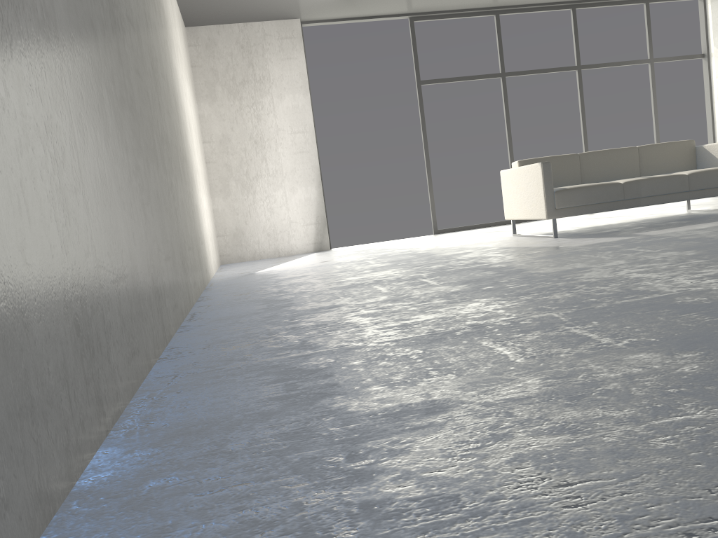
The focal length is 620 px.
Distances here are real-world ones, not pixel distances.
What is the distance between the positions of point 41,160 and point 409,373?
0.94m

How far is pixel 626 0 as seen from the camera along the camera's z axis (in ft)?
24.4

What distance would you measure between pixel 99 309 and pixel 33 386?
479 mm

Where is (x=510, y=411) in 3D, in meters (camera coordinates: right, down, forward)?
(0.29, 0.27, 1.19)

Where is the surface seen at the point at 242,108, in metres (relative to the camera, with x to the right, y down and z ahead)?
(-1.23, -1.70, 6.61)

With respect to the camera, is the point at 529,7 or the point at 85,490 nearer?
the point at 85,490

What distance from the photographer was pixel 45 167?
3.93 feet

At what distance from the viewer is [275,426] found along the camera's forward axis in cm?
128

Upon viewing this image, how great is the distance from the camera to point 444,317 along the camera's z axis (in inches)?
86.6

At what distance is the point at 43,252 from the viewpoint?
1114mm

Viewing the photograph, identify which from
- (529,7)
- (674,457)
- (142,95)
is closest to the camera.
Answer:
(674,457)

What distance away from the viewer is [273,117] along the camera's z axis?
21.9 ft

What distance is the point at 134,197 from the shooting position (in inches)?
83.0

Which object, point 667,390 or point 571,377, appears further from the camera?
point 571,377

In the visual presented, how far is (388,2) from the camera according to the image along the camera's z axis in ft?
21.3

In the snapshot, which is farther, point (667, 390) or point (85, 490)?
point (667, 390)

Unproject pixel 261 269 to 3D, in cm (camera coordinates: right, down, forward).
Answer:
(-84, 0, 540)

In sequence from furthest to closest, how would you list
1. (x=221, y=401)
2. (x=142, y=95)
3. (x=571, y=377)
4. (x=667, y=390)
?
(x=142, y=95) → (x=221, y=401) → (x=571, y=377) → (x=667, y=390)

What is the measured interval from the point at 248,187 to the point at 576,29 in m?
4.29

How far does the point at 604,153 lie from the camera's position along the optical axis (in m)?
5.44

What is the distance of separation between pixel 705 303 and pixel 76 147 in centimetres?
182

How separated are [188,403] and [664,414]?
3.45ft

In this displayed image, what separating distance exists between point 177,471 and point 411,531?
19.4 inches
